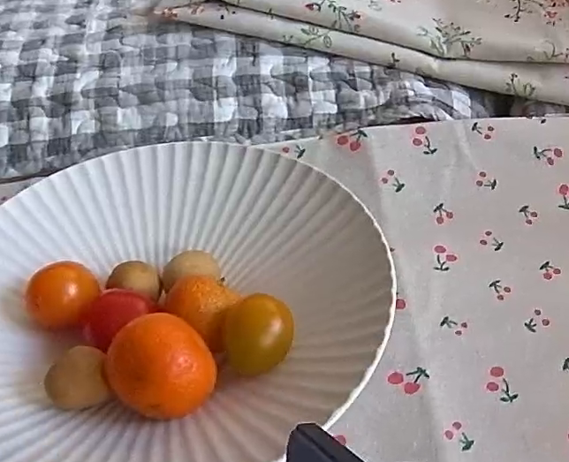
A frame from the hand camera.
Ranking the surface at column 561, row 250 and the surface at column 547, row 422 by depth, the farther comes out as the surface at column 561, row 250.
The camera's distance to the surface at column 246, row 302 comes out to 26.4 cm.
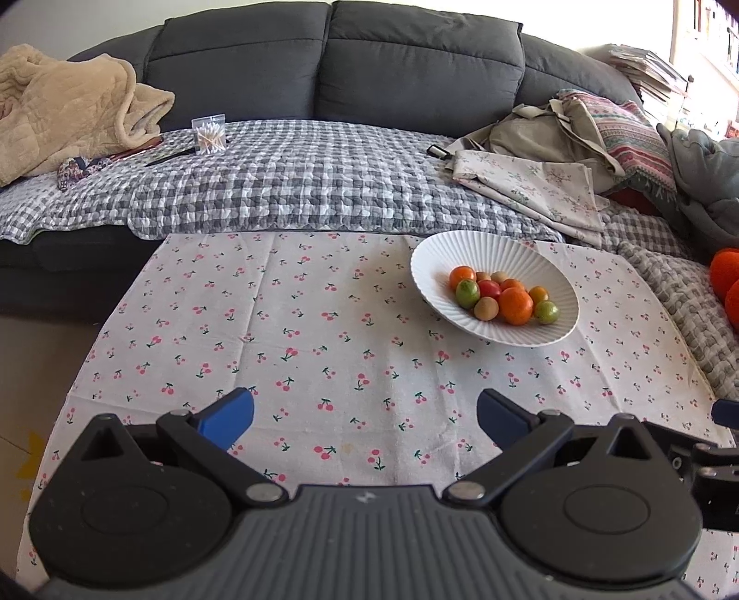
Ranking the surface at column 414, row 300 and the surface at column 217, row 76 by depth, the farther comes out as the surface at column 217, row 76.
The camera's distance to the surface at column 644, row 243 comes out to 54.2 cm.
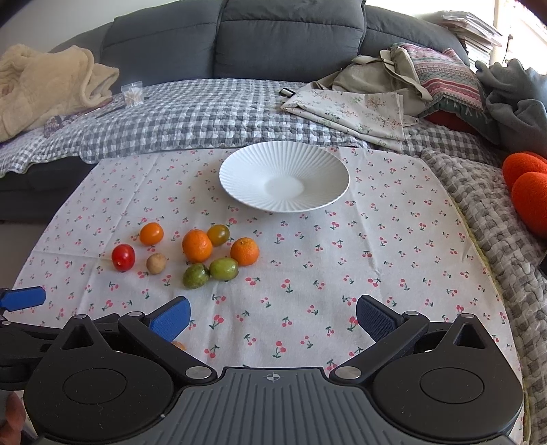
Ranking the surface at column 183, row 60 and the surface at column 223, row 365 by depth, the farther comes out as the surface at column 183, row 60.
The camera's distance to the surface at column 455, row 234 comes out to 35.4 cm.
